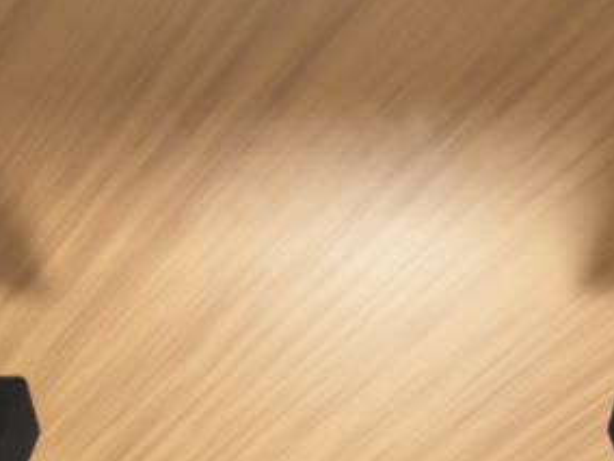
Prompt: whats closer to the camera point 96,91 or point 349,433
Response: Point 96,91.

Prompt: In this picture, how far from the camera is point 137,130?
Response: 9.9 cm.

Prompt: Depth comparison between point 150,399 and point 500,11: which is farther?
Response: Point 150,399.

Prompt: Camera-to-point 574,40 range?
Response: 9.0 cm.

